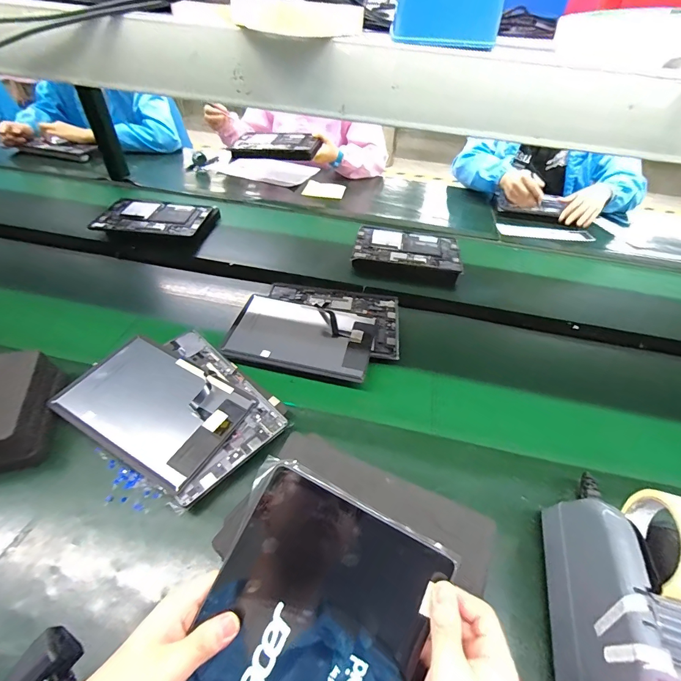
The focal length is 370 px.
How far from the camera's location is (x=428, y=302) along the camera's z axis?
0.782 meters

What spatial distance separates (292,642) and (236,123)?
140.6 centimetres

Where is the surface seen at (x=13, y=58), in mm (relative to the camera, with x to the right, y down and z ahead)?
(-259, -223, 295)

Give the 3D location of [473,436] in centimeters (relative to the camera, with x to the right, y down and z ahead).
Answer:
(20.2, 14.5, 56.4)

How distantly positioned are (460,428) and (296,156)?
0.920 metres

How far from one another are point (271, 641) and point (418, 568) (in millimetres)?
128

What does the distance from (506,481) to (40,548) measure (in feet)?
1.945

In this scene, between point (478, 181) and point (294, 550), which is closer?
point (294, 550)

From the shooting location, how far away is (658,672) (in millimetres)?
280

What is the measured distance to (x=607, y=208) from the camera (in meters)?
1.110

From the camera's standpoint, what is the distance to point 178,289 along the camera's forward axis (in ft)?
2.714

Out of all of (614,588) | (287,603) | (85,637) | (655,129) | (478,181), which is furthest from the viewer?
(478,181)

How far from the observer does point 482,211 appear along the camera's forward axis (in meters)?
1.210

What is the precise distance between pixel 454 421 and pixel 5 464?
629 mm

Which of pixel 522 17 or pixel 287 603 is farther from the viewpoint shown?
pixel 522 17

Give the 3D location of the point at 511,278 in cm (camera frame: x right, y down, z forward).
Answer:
(67.3, -24.3, 145.8)

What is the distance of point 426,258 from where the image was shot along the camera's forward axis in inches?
34.45

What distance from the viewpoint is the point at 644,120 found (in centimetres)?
25.2

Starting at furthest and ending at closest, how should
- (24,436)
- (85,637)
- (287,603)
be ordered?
(24,436) > (85,637) > (287,603)

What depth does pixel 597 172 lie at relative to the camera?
1.227 metres

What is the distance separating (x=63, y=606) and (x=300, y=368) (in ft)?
1.316

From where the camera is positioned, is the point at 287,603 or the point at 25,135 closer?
the point at 287,603

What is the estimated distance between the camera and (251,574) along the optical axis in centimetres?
30.2
